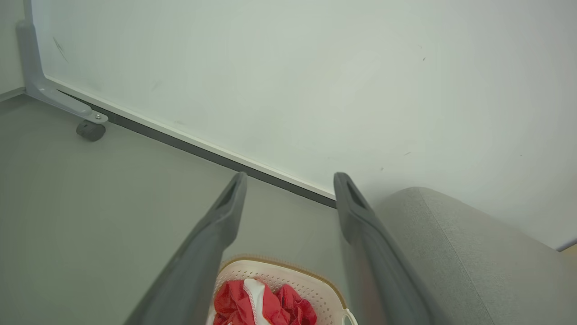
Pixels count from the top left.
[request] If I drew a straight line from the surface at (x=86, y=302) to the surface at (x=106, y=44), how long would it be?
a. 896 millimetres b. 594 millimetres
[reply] b
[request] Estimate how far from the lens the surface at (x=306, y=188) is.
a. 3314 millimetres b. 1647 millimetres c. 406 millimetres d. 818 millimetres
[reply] d
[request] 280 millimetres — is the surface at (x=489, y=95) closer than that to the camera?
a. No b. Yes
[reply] a
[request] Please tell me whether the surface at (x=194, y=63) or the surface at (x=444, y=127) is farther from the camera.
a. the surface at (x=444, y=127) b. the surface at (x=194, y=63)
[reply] a
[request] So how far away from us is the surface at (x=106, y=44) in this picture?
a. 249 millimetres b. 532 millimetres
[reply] b
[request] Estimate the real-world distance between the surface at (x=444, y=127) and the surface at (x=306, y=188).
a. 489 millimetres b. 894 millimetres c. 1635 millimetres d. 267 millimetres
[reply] a
